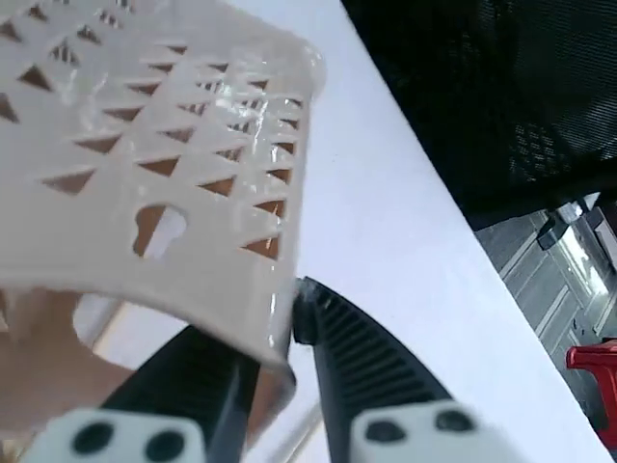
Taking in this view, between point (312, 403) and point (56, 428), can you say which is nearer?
point (56, 428)

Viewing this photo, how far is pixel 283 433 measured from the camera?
0.792 feet

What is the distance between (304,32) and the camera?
13.15 inches

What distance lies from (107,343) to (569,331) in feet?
6.03

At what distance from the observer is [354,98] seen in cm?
34.2

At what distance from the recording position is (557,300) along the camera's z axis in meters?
1.67

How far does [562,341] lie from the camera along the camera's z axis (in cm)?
161.7

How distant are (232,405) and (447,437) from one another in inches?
1.58

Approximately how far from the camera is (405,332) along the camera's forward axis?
0.984ft

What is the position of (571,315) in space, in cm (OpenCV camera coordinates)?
(102.6, 34.6, 168.3)

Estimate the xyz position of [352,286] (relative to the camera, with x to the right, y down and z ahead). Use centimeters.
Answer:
(3.3, 4.1, 29.0)

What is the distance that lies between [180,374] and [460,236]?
0.30 meters

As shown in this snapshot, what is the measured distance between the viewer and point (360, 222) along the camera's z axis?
310 mm

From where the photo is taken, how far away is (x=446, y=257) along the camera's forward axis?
0.34m

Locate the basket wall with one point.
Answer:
(146,164)

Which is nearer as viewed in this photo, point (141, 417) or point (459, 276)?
point (141, 417)

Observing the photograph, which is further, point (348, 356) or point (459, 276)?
point (459, 276)

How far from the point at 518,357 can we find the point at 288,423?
203mm
